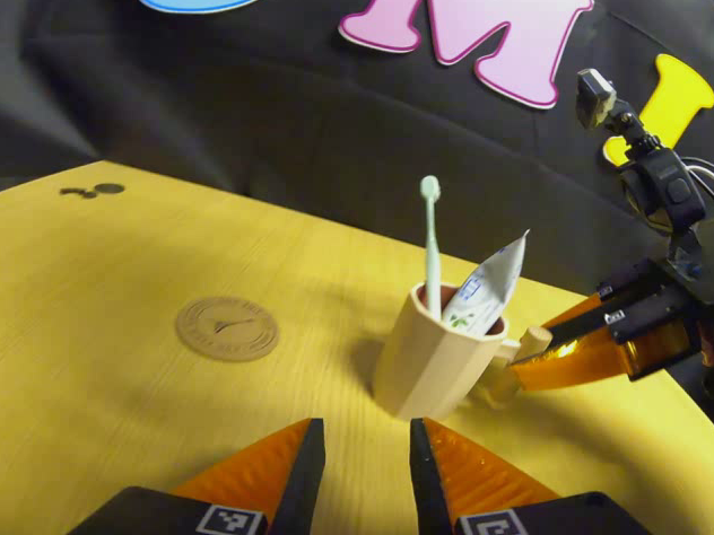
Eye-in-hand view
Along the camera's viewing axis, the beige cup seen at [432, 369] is two hundred thirty-three millimetres out.
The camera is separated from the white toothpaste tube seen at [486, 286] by two hundred thirty-six millimetres.
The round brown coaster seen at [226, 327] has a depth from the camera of two hundred ninety-seven millimetres.
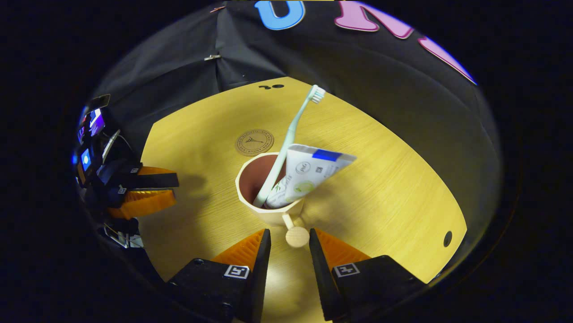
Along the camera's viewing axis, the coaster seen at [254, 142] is three hundred fifteen millimetres out.
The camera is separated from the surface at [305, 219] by two hundred four millimetres.
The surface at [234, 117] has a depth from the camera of three hundred ninety-six millimetres.
